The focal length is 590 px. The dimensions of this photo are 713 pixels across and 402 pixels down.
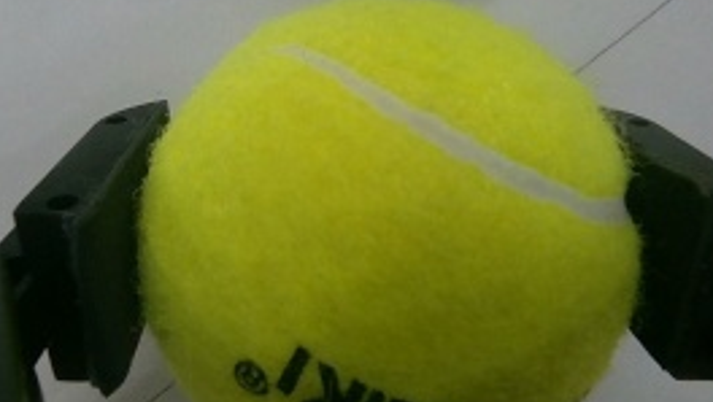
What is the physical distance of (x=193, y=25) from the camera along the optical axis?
121mm

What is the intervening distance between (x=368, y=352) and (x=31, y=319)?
0.146 ft

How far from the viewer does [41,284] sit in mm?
70

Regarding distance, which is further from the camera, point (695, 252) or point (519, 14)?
point (519, 14)

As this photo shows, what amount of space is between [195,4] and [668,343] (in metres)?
0.106

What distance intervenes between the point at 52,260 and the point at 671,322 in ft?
0.266

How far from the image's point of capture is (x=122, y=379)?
79 mm

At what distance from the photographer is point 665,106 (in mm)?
129

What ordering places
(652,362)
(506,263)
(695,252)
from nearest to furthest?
1. (506,263)
2. (695,252)
3. (652,362)

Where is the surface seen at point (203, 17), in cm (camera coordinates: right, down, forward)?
(-3.2, -3.9, 12.1)

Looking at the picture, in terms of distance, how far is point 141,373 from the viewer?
0.351ft

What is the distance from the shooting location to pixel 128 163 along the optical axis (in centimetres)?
8.0

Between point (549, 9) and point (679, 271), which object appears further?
point (549, 9)

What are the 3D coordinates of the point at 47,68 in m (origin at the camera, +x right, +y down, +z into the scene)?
(-0.063, -0.027, 0.116)

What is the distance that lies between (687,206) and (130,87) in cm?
10.0

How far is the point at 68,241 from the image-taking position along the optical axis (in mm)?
67

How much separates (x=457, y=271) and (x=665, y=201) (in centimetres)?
4.7

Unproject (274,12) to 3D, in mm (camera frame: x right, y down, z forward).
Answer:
(-18, -40, 123)

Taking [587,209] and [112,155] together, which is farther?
[112,155]

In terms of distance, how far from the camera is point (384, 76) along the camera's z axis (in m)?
0.056

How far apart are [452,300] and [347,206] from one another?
1.3cm

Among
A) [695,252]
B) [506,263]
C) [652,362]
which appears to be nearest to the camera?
[506,263]

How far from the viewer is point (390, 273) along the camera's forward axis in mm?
52
